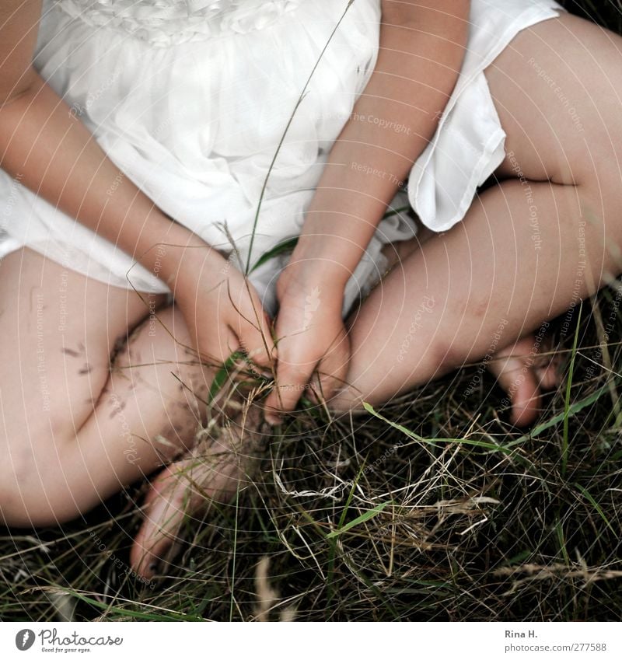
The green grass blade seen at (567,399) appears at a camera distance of 0.61 metres.
